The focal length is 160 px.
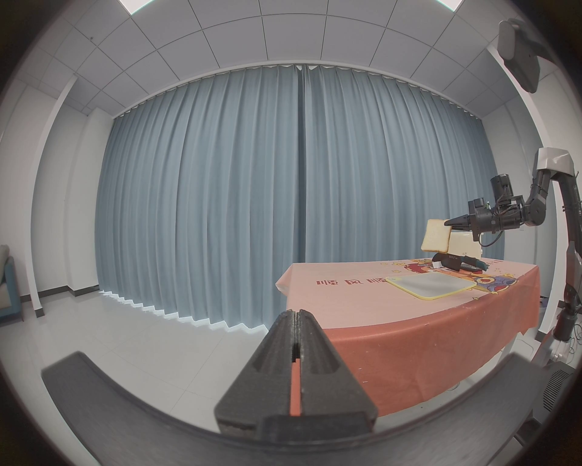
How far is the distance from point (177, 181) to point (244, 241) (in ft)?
3.109

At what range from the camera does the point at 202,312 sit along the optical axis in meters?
1.355

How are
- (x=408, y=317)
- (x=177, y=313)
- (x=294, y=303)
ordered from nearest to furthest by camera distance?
(x=408, y=317) < (x=294, y=303) < (x=177, y=313)

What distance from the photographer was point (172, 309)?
1.351 m

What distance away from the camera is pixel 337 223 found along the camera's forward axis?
1.282 meters

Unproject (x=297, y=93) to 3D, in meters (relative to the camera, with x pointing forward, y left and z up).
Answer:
(1.268, -0.075, 1.420)

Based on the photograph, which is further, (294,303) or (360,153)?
(360,153)

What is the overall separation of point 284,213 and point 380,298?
104.3cm

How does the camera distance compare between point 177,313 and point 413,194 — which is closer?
point 413,194

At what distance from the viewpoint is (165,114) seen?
1.342 metres

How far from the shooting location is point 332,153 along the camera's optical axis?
126.2 centimetres

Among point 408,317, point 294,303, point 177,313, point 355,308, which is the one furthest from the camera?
point 177,313

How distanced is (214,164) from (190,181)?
11.74 inches

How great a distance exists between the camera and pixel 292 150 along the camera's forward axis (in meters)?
1.277

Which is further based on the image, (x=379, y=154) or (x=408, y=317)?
(x=379, y=154)

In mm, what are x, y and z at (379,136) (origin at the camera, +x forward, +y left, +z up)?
(1260, -876, 947)

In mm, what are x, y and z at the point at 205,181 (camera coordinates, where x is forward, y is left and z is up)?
(1337, 790, 493)

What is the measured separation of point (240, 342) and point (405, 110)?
2.867 metres

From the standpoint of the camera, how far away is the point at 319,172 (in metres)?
1.289

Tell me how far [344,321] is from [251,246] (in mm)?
1166

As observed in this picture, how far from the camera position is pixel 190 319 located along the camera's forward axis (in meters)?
1.343

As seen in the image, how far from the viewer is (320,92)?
126.5 centimetres

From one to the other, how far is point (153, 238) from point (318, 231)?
5.544 feet
